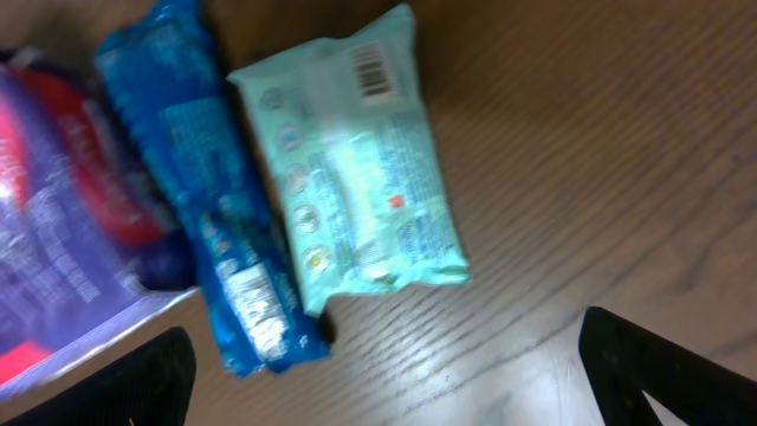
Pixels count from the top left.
[request] Suppose a tracker confused the two and placed the blue packet located at column 156, row 58 at the pale green packet located at column 329, row 94's location. In the image, is its error toward the right or left?
[A] left [B] right
[reply] [B]
[request] If a person has spotted the pale green packet located at column 329, row 94, is looking rightward in the picture the right advice for finding the blue packet located at column 156, row 58?
[A] no [B] yes
[reply] [A]
